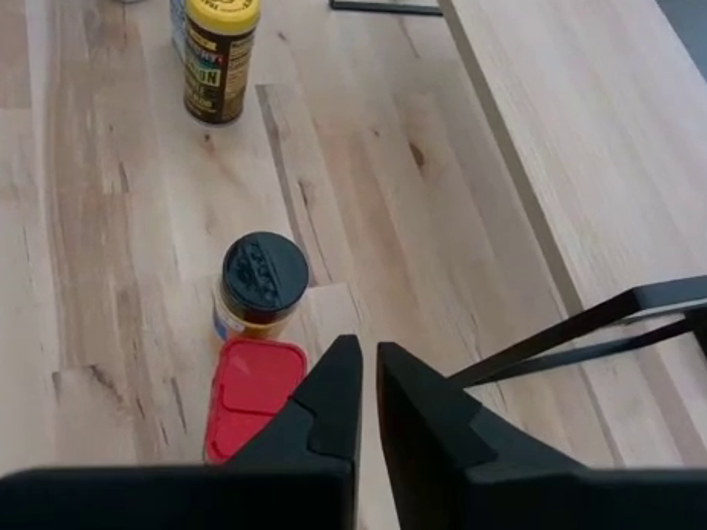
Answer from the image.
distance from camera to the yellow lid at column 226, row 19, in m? Roughly 0.321 metres
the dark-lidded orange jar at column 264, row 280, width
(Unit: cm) Roughly 4.6 centimetres
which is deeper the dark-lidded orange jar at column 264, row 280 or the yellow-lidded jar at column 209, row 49 The yellow-lidded jar
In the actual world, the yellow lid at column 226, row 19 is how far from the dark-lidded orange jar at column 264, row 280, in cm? Roughly 18.6 centimetres
